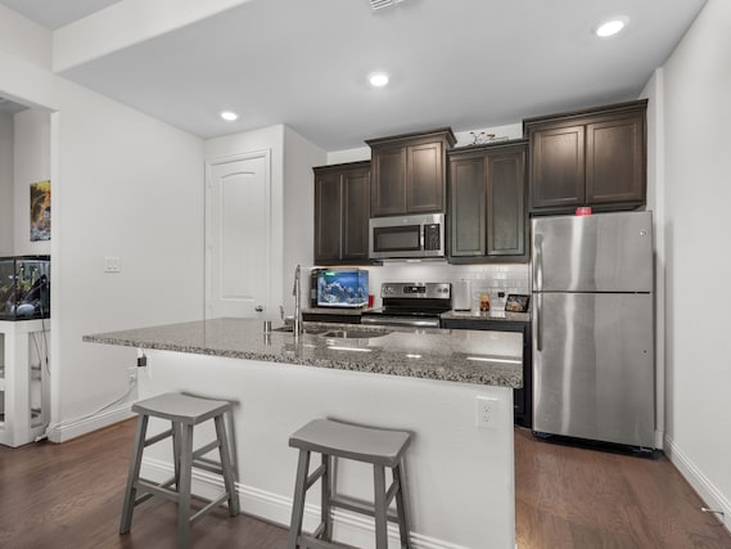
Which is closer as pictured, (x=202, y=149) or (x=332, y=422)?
(x=332, y=422)

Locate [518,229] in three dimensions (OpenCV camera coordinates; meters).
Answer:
(1.29, -0.38, 3.40)

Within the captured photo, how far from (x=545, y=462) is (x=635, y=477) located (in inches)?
18.8

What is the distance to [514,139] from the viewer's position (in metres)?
3.47

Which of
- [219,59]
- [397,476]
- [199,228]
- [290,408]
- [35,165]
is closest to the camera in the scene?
[397,476]

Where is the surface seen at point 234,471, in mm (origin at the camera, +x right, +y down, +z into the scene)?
(-653, 976, 1929)

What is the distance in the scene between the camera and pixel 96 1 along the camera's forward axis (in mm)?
2417

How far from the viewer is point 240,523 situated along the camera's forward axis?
1.82m

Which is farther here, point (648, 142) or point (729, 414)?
point (648, 142)

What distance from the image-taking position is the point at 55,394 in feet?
8.97

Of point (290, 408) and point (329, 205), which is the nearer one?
point (290, 408)

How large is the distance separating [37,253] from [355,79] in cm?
288

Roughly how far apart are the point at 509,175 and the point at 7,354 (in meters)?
4.05

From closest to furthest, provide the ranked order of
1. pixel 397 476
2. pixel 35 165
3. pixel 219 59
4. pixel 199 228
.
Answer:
pixel 397 476 < pixel 219 59 < pixel 35 165 < pixel 199 228

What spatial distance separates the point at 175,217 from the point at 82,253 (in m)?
0.95

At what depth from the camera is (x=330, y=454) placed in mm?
1372

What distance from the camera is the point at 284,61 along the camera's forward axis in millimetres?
2591

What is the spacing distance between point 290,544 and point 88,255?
8.71 feet

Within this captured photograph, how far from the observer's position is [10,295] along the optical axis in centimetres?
266

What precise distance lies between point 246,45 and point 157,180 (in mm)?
1692

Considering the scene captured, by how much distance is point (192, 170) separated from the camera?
3.90m

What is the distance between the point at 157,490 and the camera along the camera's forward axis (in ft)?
5.56

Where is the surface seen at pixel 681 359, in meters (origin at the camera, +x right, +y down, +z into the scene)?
(1.91, 0.52, 2.47)
